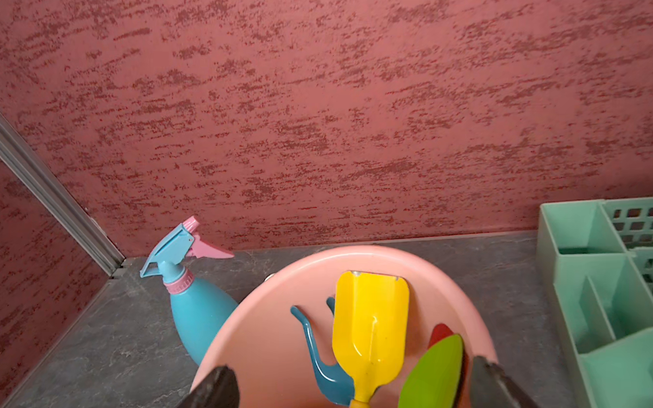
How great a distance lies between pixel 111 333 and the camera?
23.63 inches

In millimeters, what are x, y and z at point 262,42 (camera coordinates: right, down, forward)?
(-82, -196, 431)

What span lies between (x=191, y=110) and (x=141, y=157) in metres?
0.16

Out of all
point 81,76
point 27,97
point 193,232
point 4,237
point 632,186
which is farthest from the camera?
point 4,237

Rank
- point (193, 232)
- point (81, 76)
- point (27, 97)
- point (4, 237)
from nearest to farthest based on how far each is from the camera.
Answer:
point (193, 232) → point (81, 76) → point (27, 97) → point (4, 237)

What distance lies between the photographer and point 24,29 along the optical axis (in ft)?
1.65

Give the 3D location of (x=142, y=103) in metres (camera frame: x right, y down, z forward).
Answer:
(-0.287, -0.147, 0.534)

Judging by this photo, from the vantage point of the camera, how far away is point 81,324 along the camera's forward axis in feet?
2.11

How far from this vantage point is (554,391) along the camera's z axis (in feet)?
1.07

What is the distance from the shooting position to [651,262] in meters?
0.32

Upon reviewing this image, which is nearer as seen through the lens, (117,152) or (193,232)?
(193,232)

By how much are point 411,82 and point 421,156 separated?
4.17 inches

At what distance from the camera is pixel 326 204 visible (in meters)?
0.58

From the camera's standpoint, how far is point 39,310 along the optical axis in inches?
26.72

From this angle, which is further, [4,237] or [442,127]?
[4,237]

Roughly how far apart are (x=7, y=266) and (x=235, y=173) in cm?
44.8

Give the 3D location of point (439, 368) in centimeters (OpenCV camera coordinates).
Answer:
(8.7, 11.7, 24.8)

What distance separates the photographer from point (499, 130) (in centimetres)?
42.9

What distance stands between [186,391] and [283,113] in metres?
0.39

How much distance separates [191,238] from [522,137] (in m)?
0.44

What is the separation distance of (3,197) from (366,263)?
0.71m

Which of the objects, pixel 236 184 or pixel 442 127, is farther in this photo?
pixel 236 184

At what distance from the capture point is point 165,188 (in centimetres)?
64.4
